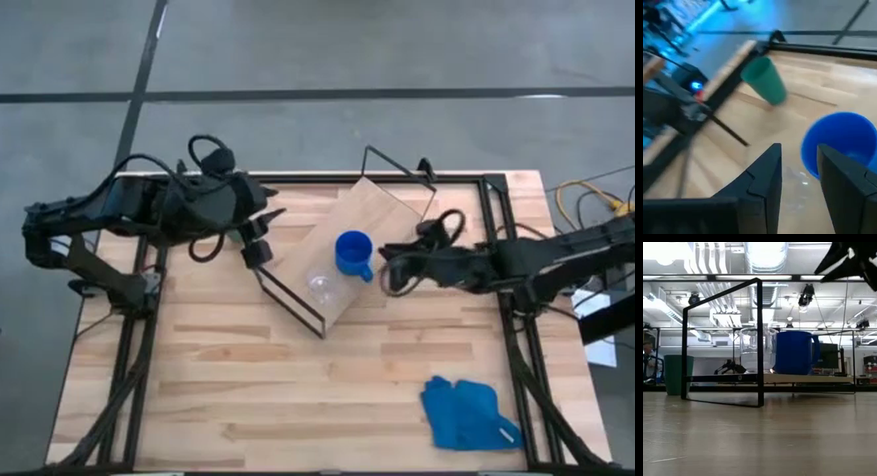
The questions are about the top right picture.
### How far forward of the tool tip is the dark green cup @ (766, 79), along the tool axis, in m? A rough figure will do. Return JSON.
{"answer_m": 0.37}

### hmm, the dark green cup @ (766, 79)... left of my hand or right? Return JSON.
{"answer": "left"}

